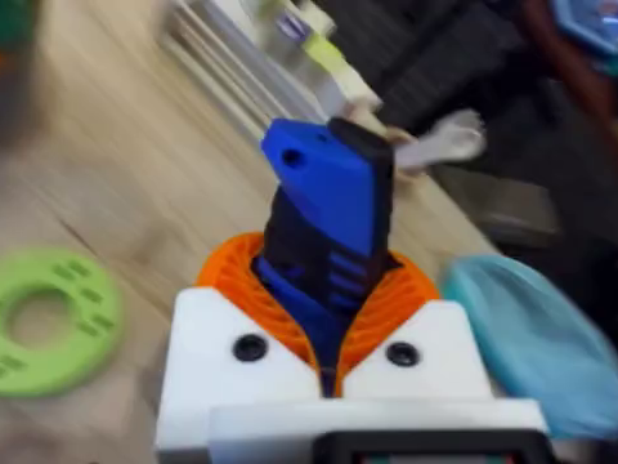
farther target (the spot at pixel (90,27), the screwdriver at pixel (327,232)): spot at pixel (90,27)
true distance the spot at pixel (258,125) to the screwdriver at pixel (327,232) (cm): 27.7
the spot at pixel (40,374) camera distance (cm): 26.3
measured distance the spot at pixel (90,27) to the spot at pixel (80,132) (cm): 10.4
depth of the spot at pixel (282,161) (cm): 16.3
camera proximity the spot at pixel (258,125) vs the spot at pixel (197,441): spot at pixel (197,441)
